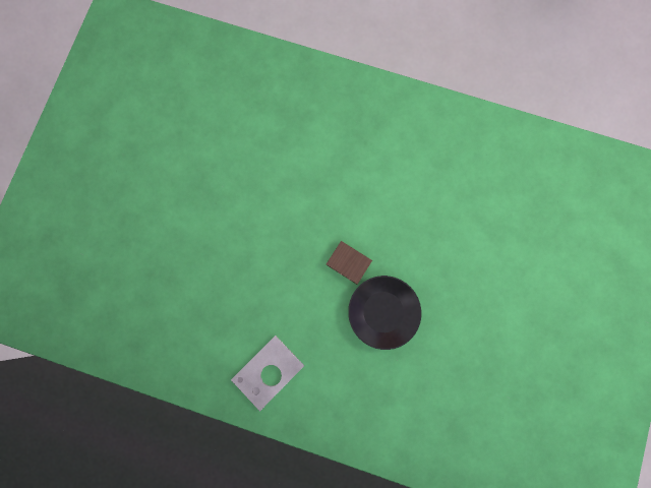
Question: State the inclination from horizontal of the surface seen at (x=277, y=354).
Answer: 0°

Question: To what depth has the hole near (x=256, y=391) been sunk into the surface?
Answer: 0.6 cm

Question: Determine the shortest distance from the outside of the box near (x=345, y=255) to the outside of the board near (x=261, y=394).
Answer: 18.5 cm

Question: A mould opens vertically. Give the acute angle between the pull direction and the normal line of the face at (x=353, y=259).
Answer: 0°

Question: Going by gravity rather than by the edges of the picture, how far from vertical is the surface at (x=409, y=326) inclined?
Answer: 57°

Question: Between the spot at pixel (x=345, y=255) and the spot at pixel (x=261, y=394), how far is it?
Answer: 33.8 cm

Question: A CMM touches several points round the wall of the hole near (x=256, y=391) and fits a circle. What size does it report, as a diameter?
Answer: 1.6 cm

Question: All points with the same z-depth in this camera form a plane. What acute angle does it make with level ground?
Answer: 9°

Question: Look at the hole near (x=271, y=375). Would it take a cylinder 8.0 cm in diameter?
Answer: Nope

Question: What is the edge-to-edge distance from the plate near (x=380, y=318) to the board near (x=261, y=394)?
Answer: 12.6 cm

